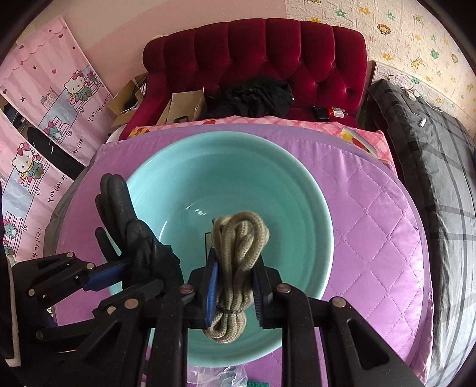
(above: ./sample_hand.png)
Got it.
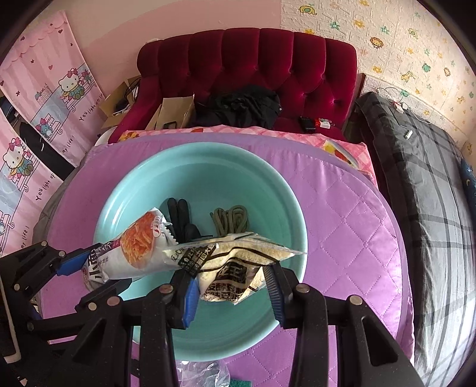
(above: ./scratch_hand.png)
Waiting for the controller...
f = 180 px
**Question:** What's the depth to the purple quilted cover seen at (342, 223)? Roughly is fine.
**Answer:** The camera is 0.26 metres from the purple quilted cover seen at (342, 223).

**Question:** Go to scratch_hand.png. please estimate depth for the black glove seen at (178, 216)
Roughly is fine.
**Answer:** The camera is 0.27 metres from the black glove seen at (178, 216).

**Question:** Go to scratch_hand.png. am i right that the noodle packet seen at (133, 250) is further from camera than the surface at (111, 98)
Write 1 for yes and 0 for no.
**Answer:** 0

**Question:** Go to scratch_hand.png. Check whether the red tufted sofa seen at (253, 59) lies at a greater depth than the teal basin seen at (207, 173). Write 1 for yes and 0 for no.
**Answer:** 1

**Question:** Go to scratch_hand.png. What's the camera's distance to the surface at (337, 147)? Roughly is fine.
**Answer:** It's 0.36 metres away.

